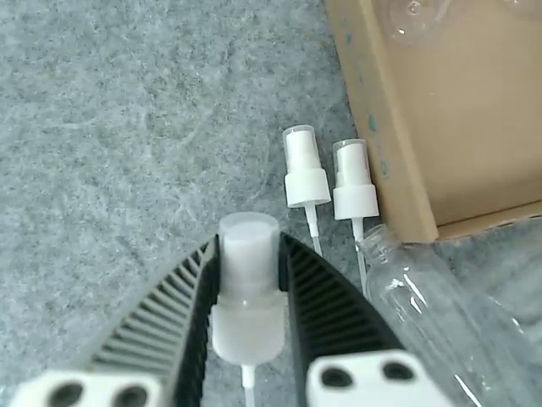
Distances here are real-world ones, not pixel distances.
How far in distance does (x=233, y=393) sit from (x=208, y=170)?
0.128 metres

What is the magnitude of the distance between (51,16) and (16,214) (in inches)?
4.84

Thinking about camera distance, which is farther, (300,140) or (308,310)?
(300,140)

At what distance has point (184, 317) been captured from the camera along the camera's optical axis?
0.096 m

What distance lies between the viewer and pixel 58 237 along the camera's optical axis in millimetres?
221

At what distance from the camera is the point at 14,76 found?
229mm

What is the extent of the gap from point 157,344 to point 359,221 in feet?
0.496

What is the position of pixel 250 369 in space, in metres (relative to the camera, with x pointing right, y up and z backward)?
(-0.007, -0.059, -0.139)

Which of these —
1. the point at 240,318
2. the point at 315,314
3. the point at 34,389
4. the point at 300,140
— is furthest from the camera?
the point at 300,140

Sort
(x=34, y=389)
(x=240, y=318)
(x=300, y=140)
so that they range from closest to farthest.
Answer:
(x=34, y=389)
(x=240, y=318)
(x=300, y=140)

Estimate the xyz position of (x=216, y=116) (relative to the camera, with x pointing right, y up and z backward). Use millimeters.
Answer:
(-33, 54, -229)

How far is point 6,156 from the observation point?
224mm

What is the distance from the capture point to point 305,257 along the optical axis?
0.123 m

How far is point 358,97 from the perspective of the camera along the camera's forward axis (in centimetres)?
22.0

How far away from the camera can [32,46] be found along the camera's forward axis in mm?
233

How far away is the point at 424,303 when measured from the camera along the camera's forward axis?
21.3 centimetres

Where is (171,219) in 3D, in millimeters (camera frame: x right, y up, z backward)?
(-58, -7, -222)

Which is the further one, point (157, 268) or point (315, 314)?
point (157, 268)

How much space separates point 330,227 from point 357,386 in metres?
0.157

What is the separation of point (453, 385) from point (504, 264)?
2.92 inches

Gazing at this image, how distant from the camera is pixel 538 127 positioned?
0.247 m

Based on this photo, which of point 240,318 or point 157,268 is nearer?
point 240,318

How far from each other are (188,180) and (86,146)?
0.209ft
